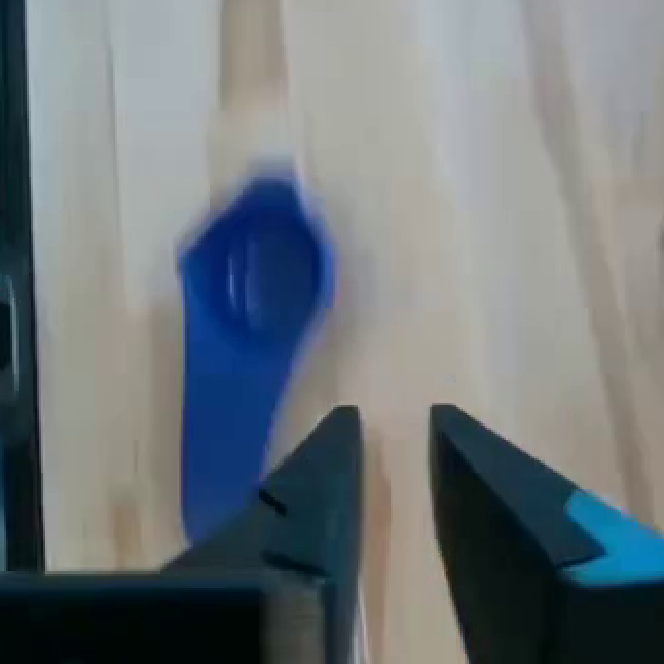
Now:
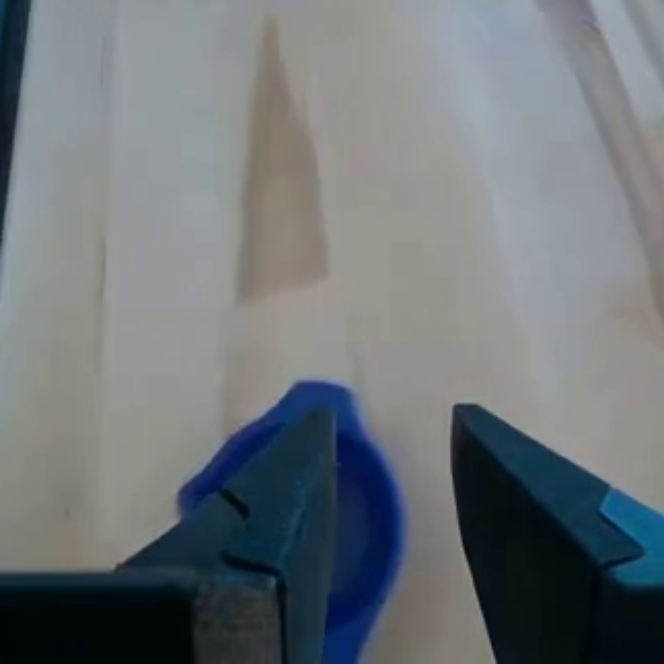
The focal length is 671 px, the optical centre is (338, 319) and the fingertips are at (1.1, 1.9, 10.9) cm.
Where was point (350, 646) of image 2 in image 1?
[292, 344]
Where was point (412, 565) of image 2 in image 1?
[343, 299]
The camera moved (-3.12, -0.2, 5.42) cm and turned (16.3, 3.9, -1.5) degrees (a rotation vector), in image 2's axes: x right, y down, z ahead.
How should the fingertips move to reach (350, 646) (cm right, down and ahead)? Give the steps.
In image 1: (292, 344)
Lens distortion: small
With the camera's turn undone = (292, 344) rotated by (-16.3, -3.9, 1.5) degrees = (239, 542)
Disparity in x = 239 - 350 = -111 px
Pixels from centre = 239 - 338 = -99 px
Depth = (focal length * move right - pixels from centre * move ahead) / disparity = (671 * (-3.12) - (-99) * 5.42) / (-111) = (-2093.52 - (-536.58)) / (-111) = -1556.94 / (-111) = 14.0 cm
Right of the camera = (x - centre x) * depth / focal length = (350 - 338) * 14.0 / 671 = 0.3 cm
Down from the camera = (y - centre y) * depth / focal length = (646 - 319) * 14.0 / 671 = 6.8 cm
From the fingertips = (right, down, depth) - fingertips = (0.3, 6.8, 14.0) - (1.1, 1.9, 10.9) = (-0.8, 4.9, 3.1) cm
If I closed now, would that point be between the fingertips? no
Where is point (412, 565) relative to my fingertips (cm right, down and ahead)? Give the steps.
In image 1: (343, 299)
Lens distortion: small
With the camera's turn undone = (343, 299) rotated by (-16.3, -3.9, 1.5) degrees = (294, 493)
Disparity in x = 294 - 412 = -118 px
Pixels from centre = 294 - 338 = -44 px
Depth = (focal length * move right - pixels from centre * move ahead) / disparity = (671 * (-3.12) - (-44) * 5.42) / (-118) = (-2093.52 - (-238.48)) / (-118) = -1855.04 / (-118) = 15.7 cm
Right of the camera = (x - centre x) * depth / focal length = (412 - 338) * 15.7 / 671 = 1.7 cm
Down from the camera = (y - centre y) * depth / focal length = (565 - 319) * 15.7 / 671 = 5.8 cm
From the fingertips = (right, down, depth) - fingertips = (1.7, 5.8, 15.7) - (1.1, 1.9, 10.9) = (0.6, 3.9, 4.8) cm
If I closed now, would that point be between the fingertips? no
